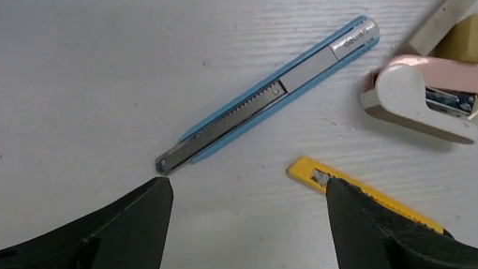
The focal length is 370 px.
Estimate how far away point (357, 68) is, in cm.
20.9
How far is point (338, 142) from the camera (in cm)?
20.9
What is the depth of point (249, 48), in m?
0.206
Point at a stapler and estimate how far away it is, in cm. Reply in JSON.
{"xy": [425, 94], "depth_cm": 18.5}
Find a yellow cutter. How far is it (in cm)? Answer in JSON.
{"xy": [314, 173], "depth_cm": 20.5}
